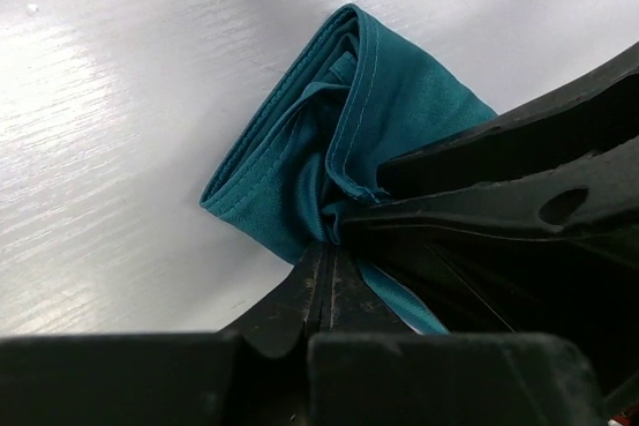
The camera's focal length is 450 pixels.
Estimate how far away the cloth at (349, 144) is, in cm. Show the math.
Physical size ≈ 8.5 cm
Opposite edges: (269, 247), (424, 50)
Size in the image = √((424 − 269)² + (247 − 50)²) = 251 px
Distance from the camera = focal length × physical size / size in the image = 450 × 8.5 / 251 = 15.2 cm
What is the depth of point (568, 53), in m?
0.205
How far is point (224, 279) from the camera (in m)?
0.168
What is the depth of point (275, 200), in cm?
14.2
